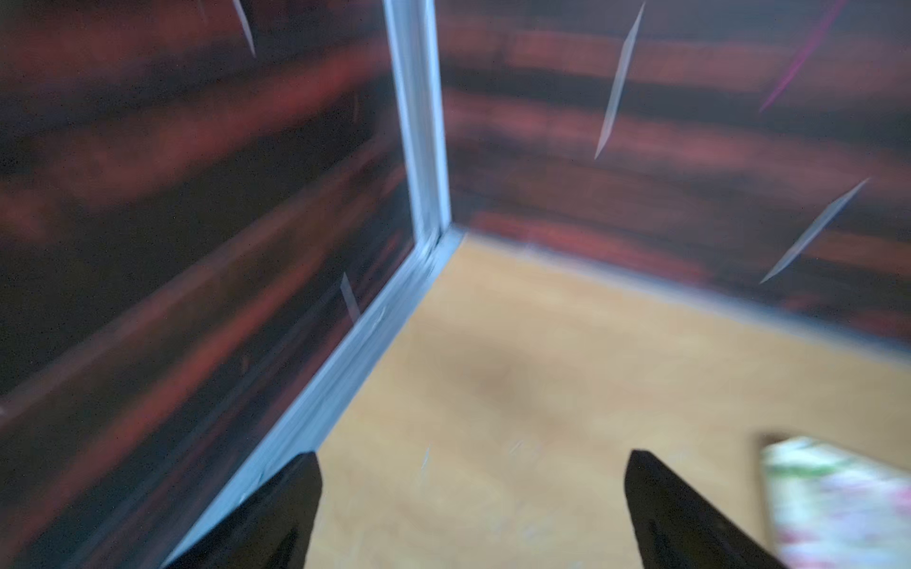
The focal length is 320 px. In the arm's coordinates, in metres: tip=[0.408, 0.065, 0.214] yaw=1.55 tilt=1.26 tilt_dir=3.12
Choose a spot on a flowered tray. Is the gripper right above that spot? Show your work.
Flowered tray: at (838, 498)
Going straight down, the gripper lands: below the picture
Gap right in the picture ≈ 0.316 m
Gap up in the picture ≈ 0.044 m
Picture right, in the arm's axes = (cos(yaw), sin(yaw)) = (cos(1.55), sin(1.55)) = (0.021, 1.000)
Picture up, in the arm's axes = (-sin(yaw), cos(yaw)) = (-1.000, 0.021)
Move = gap right × picture right + gap up × picture up = 0.316 × (0.021, 1.000) + 0.044 × (-1.000, 0.021) = (-0.037, 0.317) m
New position = tip + move = (0.408, 0.065) + (-0.037, 0.317) = (0.371, 0.382) m
Length of the move = √((-0.037)² + 0.317²) = 0.319 m
Lined up (within 0.02 m)? 0.319 ≥ 0.02, so no
